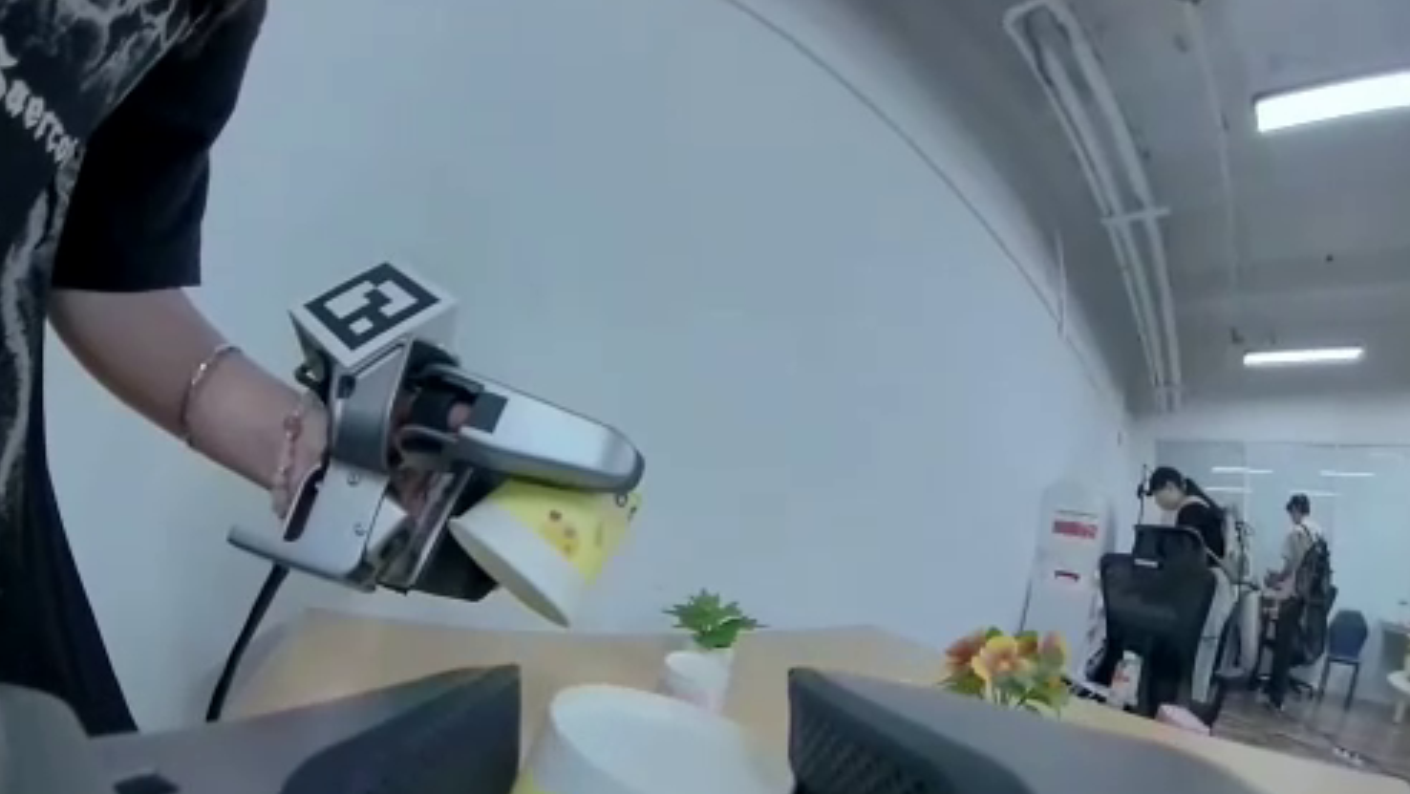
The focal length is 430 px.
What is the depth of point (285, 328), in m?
0.438
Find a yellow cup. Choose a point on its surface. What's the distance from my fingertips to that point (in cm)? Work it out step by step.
Where the fingertips would meet: pixel (622, 662), depth ≈ 10.7 cm
Yellow cup: pixel (537, 540), depth ≈ 17.8 cm
Ahead = object depth - fingertip depth = 17.8 - 10.7 = 7.1 cm
Right of the fingertips ≈ -4.0 cm
Down from the fingertips ≈ -1.9 cm
Total distance = sqrt(ahead^2 + right^2 + down^2) = sqrt(7.1^2 + (-4.0)^2 + (-1.9)^2) = 8.4 cm
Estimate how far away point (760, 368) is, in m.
0.767
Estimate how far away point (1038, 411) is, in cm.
153.1
